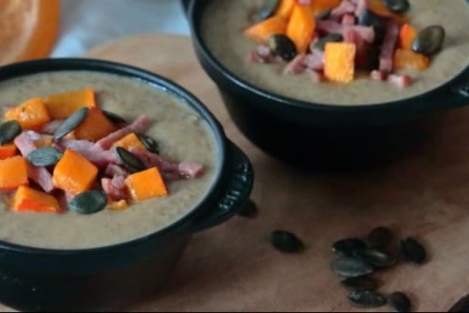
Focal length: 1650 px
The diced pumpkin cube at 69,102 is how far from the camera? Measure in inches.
roughly 24.0 inches
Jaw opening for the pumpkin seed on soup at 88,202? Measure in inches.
roughly 0.3 inches
